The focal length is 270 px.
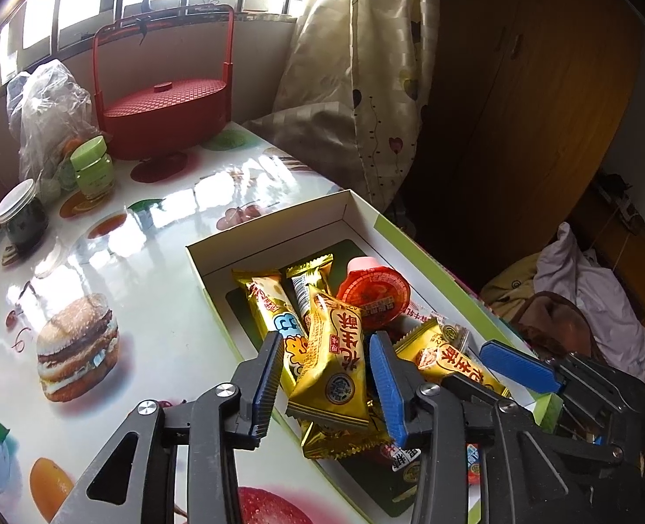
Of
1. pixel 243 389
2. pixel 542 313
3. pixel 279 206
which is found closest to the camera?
pixel 243 389

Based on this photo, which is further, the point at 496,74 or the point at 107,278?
the point at 496,74

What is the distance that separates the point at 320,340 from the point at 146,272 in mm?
158

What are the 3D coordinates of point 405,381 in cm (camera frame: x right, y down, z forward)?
(2.8, 4.0, 8.1)

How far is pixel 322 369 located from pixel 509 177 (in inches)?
33.30

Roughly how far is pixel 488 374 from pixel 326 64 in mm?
707

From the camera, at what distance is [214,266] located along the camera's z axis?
186mm

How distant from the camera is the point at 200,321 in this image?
0.168 metres

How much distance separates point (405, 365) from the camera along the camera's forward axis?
0.295 feet

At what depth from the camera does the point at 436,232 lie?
917 mm

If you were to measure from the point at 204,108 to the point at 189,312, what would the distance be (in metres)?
0.300

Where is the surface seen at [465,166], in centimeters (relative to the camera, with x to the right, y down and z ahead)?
(45.4, -30.8, 73.2)

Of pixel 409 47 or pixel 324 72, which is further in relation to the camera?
pixel 324 72

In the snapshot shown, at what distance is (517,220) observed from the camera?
0.693 meters

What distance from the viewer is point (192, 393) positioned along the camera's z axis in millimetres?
135

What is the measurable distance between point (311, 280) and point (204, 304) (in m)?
0.079

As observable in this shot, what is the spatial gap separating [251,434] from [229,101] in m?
0.474

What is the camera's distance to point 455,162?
0.747 meters

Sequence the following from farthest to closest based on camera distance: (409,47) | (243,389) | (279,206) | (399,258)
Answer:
(409,47) → (279,206) → (399,258) → (243,389)

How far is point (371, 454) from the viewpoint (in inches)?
4.94

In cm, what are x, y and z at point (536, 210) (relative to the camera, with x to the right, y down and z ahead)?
(66.5, -16.8, 63.1)

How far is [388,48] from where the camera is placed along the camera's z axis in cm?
44.3

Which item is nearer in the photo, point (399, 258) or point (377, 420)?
point (377, 420)
